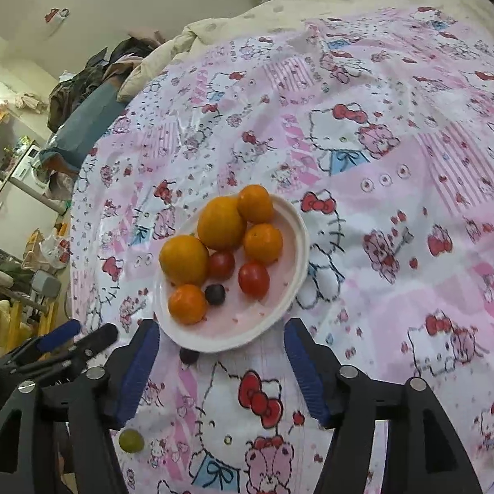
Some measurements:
### For horizontal centring in the photo, must the cloth @ (432, 277) travel left or right?
Left

### Is the red tomato @ (252, 274) narrow enough to fit between fingers with a 7.2 centimeters opening?
Yes

### Moving the cloth @ (432, 277) toward the red tomato @ (252, 274): is that a move to the left or to the right in this view?
Left

### Someone wants to drag the plate @ (230, 326) to the cloth @ (432, 277). Do they drag it right or left in the picture?
Right

### in terms of distance from the camera, is the plate @ (230, 326) farther or closer than the cloth @ (432, 277)?
Farther

